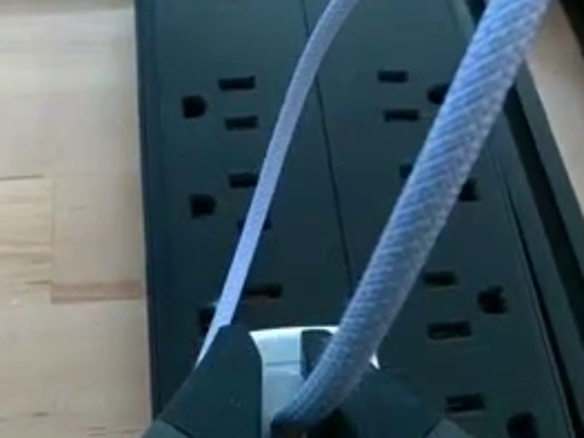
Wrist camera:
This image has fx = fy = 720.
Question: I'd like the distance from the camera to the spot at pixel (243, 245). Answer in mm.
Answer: about 172 mm

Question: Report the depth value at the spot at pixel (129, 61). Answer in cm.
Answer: about 24.5 cm

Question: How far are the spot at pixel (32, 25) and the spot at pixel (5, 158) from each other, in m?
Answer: about 0.055 m

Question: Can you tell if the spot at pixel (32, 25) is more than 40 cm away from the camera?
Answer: no

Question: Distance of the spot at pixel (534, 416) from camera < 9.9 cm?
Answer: no

